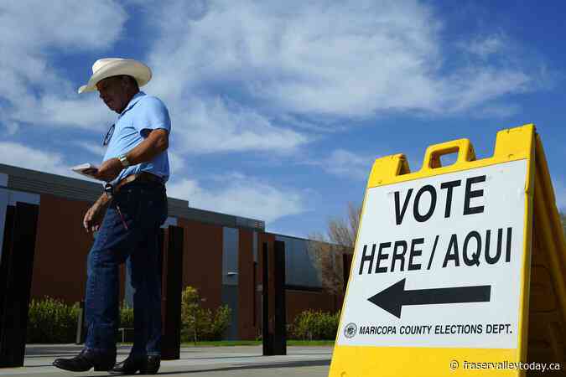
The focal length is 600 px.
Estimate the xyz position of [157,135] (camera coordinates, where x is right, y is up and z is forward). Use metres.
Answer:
(-0.82, 0.35, 3.90)

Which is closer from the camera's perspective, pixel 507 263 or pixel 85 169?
pixel 507 263

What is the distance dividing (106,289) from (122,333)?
20.5 m

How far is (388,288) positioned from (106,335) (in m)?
1.88

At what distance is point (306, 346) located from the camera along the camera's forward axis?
14977mm

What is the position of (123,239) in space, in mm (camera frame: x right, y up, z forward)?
(-1026, -327, 3855)

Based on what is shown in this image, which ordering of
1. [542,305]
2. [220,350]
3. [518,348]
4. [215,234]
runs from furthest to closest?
[215,234]
[220,350]
[542,305]
[518,348]

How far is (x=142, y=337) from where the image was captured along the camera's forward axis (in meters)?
4.04

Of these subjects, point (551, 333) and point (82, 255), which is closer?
point (551, 333)

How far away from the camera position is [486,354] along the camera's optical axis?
2.35 m

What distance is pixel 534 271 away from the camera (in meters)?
2.84

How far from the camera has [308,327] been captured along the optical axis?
27.7 meters

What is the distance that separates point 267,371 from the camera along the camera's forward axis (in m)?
4.23

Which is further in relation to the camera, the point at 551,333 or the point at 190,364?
the point at 190,364

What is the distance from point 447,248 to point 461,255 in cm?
8

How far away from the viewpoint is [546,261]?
108 inches

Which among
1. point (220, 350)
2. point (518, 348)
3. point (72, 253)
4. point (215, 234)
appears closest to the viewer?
point (518, 348)

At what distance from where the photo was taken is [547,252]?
2730 mm

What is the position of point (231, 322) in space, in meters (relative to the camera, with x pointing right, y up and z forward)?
(-3.14, -8.08, 36.19)

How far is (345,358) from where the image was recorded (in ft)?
9.11

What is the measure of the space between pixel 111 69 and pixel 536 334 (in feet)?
10.2

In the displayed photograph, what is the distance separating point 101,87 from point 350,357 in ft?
8.69

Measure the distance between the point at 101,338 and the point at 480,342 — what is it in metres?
2.33
